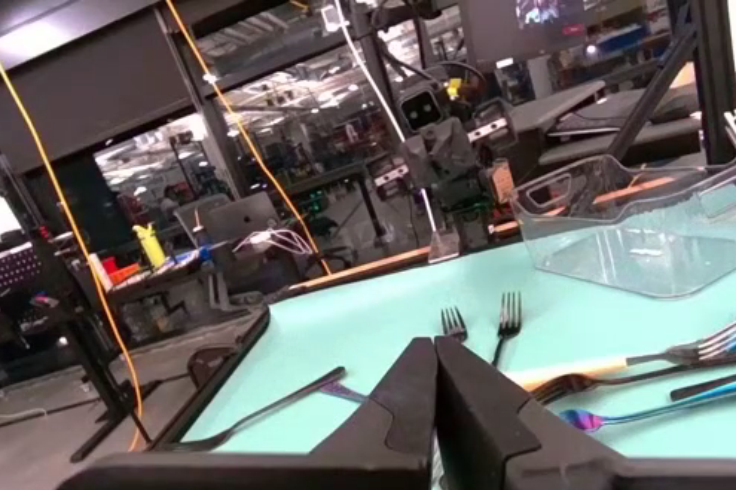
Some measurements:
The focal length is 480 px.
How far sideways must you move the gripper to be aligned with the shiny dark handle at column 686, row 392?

Right 200 mm

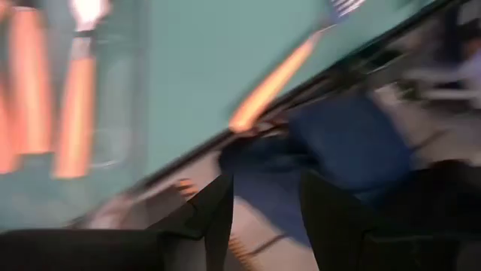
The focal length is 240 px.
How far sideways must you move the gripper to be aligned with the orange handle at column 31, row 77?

Left 167 mm

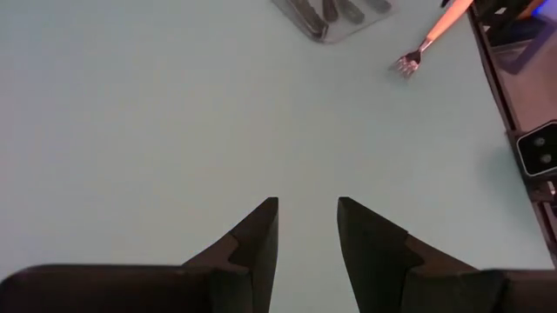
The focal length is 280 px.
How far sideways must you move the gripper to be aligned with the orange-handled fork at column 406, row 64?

Right 146 mm

